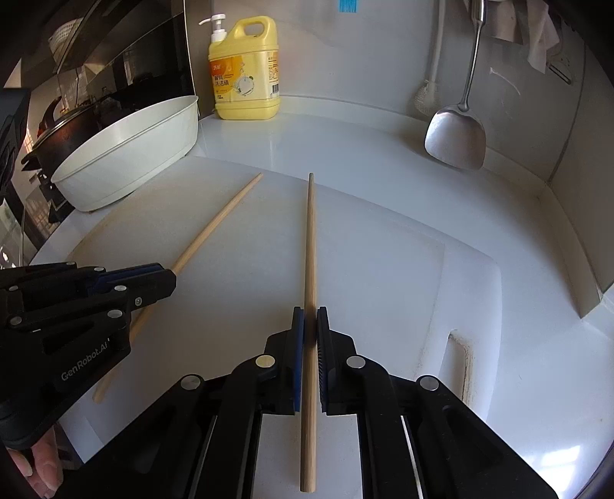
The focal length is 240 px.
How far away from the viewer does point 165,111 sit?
343 mm

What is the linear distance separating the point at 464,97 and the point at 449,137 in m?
0.073

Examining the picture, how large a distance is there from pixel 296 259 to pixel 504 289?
0.182m

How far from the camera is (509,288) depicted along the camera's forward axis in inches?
6.06

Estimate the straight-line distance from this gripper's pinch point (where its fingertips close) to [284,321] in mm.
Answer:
15

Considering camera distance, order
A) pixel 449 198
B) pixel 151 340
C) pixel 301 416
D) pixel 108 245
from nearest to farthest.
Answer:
1. pixel 301 416
2. pixel 151 340
3. pixel 108 245
4. pixel 449 198

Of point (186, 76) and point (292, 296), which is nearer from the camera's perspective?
point (292, 296)

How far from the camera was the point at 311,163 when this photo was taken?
0.262 metres

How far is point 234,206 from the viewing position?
196 millimetres

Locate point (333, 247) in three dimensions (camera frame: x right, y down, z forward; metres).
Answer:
(0.018, -0.011, 0.167)

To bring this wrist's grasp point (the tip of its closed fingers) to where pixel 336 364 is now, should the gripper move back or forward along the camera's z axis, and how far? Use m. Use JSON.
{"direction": "back", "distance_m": 0.050}

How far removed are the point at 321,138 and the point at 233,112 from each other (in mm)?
210

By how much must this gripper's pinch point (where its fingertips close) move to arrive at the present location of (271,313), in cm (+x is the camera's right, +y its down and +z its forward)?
(-2.3, -0.7, 0.5)

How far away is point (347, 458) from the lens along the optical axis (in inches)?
3.31

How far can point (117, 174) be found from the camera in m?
0.200

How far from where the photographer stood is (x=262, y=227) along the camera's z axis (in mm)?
178

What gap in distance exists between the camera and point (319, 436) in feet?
0.301

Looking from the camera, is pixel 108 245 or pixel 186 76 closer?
pixel 108 245

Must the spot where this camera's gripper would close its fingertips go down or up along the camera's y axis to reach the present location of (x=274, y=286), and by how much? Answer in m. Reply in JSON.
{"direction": "up", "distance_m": 0.021}

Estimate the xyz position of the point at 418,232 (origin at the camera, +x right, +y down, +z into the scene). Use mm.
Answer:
(90, -24, 178)

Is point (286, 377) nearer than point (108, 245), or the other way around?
point (286, 377)

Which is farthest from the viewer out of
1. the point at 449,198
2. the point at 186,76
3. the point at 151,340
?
the point at 186,76

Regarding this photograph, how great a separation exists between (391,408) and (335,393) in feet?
0.065

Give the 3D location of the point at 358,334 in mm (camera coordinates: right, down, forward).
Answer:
(28, 40, 126)

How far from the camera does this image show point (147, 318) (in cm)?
12.7

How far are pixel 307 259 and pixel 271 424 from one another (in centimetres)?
10.3

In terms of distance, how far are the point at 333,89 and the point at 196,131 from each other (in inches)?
10.10
